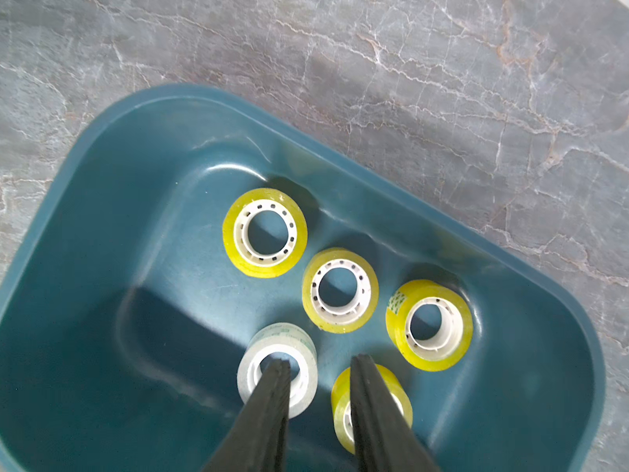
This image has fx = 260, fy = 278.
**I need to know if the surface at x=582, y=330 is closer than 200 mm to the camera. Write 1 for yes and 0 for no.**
1

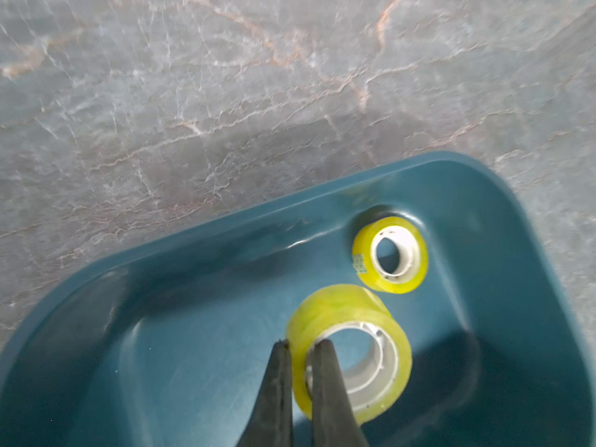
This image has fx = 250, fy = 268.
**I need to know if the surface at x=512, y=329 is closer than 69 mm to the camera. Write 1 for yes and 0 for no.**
0

